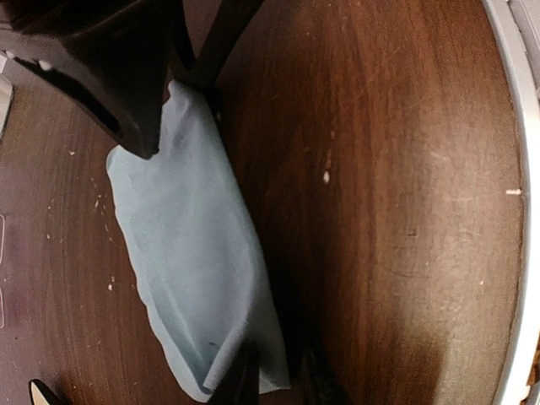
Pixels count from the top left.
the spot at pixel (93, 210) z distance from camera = 0.145 metres.
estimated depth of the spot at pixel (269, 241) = 0.104 metres.
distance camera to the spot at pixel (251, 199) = 0.108 metres.
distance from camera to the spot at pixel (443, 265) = 0.082 metres.
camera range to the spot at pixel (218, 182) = 0.112 metres.
